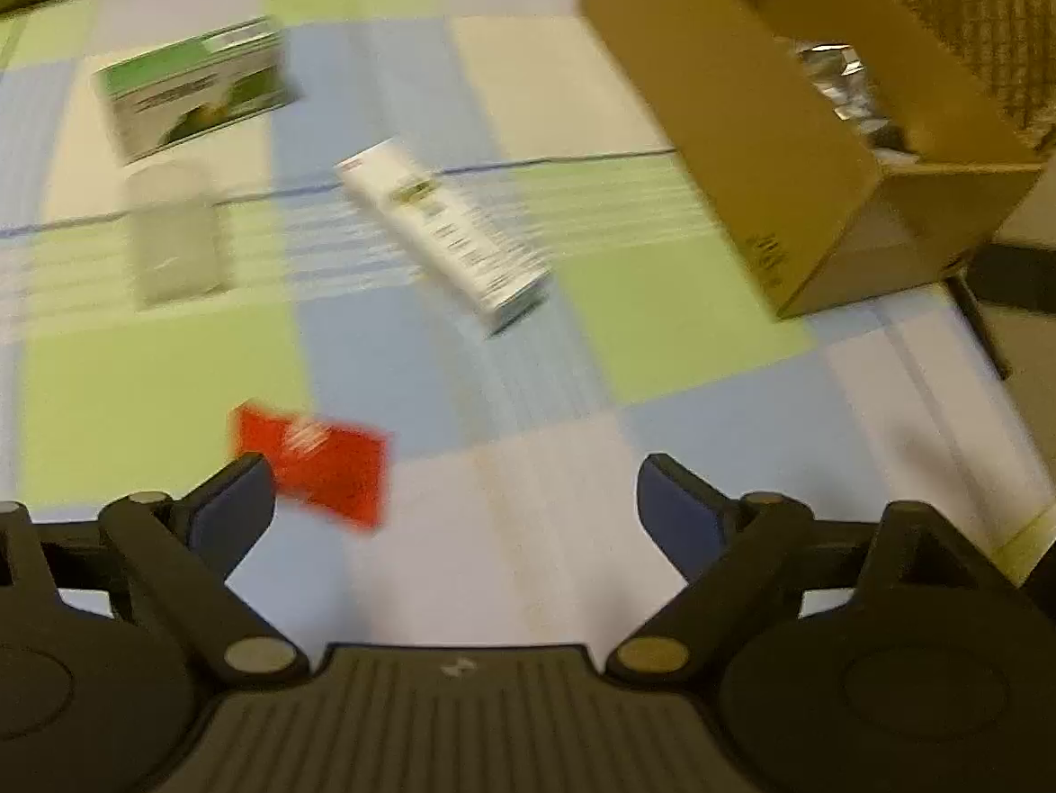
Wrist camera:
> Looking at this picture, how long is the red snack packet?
69 millimeters.
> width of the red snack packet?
35 millimeters.
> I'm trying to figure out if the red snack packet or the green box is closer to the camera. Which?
The red snack packet.
